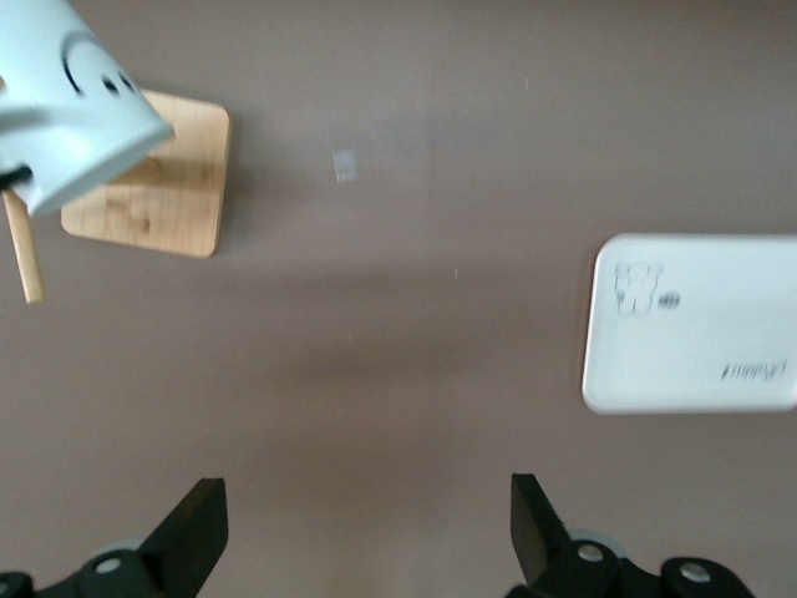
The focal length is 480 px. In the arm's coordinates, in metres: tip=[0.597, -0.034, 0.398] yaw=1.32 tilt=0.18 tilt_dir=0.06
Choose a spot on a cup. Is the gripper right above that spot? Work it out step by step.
Cup: pixel (67, 94)
Going straight down, the gripper lands at: (373, 269)
Gap right in the picture ≈ -0.157 m
Gap up in the picture ≈ 0.149 m
Picture right, in the arm's axes = (cos(yaw), sin(yaw)) = (cos(1.32), sin(1.32)) = (0.248, 0.969)
Picture up, in the arm's axes = (-sin(yaw), cos(yaw)) = (-0.969, 0.248)
Move = gap right × picture right + gap up × picture up = -0.157 × (0.248, 0.969) + 0.149 × (-0.969, 0.248) = (-0.183, -0.115) m
Target = tip + move = (0.597, -0.034) + (-0.183, -0.115) = (0.414, -0.149) m
Distance to move = √((-0.183)² + (-0.115)²) = 0.216 m
Lined up (within 0.02 m)? 0.216 ≥ 0.02, so no
